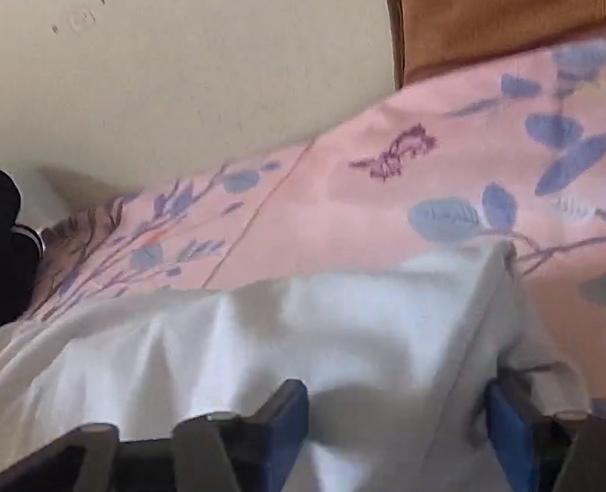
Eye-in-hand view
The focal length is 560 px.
Operator: The spot at pixel column 7, row 106 from the spot at pixel column 552, row 46, distance?
Options: 5150 mm | 1282 mm | 2570 mm | 640 mm
Robot: 640 mm
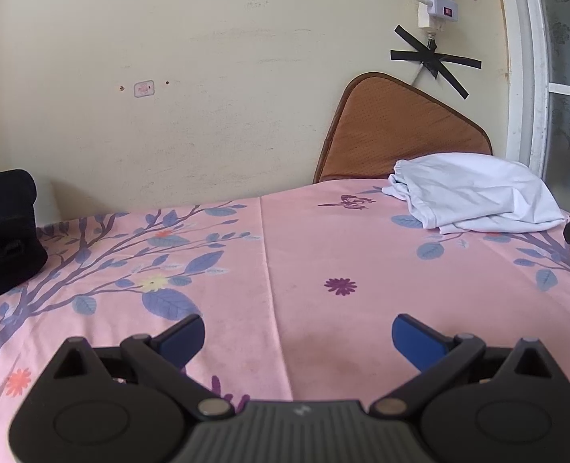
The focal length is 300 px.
Operator: The spot at pixel column 185, row 23 from the spot at pixel column 530, row 95, distance?
Options: 433 mm | 249 mm | 1307 mm | 752 mm
Robot: 752 mm
